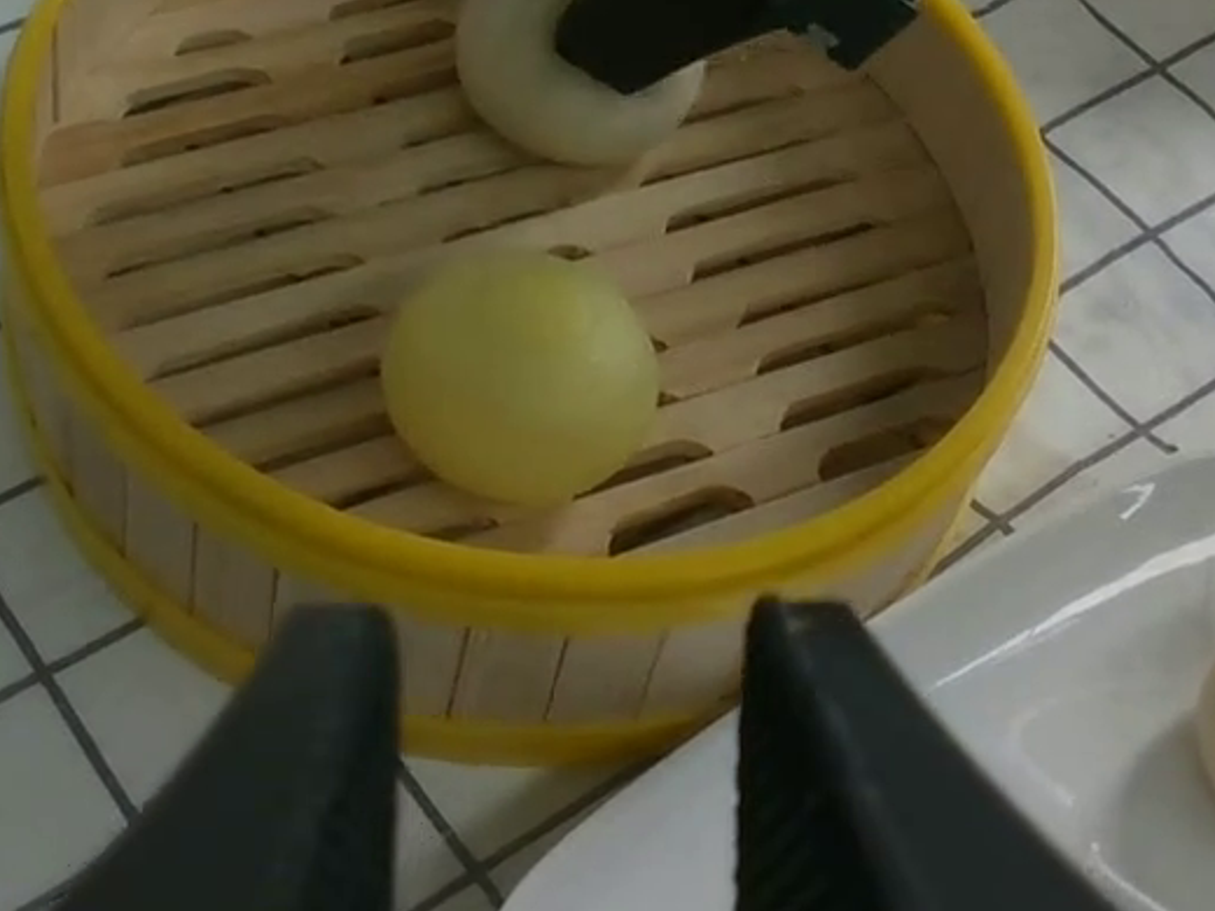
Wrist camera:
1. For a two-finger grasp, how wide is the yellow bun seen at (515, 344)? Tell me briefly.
Looks like 54 mm.
